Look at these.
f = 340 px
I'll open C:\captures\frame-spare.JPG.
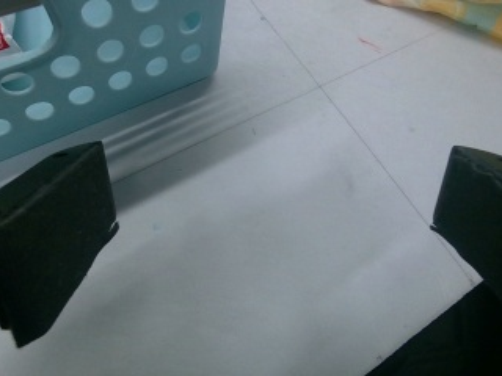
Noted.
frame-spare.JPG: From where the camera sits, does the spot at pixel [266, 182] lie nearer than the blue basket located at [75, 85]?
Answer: No.
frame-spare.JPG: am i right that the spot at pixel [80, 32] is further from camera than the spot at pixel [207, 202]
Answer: No.
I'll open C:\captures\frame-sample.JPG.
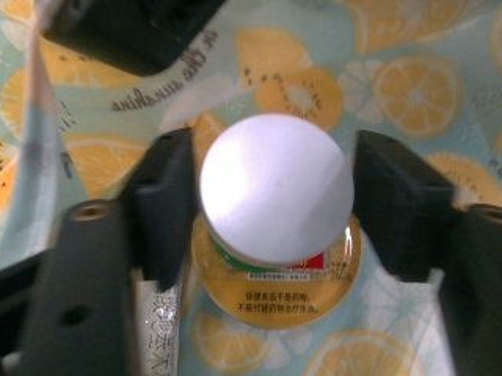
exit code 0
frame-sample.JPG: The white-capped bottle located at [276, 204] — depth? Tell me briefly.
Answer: Roughly 8.0 cm.
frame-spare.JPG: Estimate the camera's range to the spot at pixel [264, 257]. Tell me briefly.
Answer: Somewhere near 13.0 cm.
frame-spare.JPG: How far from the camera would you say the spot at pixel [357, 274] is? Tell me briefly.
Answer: Estimated at 13.2 cm.
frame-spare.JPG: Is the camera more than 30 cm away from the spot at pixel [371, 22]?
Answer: No.
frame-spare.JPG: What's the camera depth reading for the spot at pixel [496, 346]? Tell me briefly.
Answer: Around 12.6 cm.
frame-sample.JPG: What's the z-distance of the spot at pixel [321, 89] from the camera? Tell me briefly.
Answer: About 18.7 cm.
